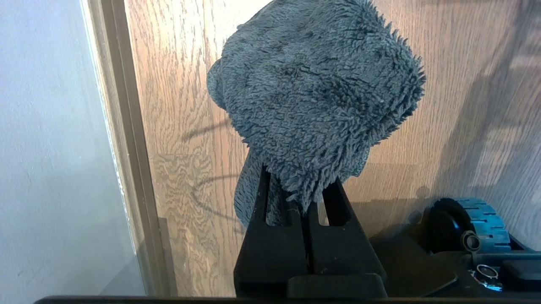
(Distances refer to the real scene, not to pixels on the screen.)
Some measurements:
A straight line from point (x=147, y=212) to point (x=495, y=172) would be 66.1 cm long.
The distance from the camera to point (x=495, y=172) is 51.9 cm.
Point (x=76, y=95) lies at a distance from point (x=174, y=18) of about 17.9 cm.
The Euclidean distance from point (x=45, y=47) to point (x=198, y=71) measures 20.0 cm.
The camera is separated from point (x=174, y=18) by 41.2 cm.
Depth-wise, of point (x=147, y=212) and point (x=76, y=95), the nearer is point (x=76, y=95).
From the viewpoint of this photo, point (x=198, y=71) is 44.5 cm away.
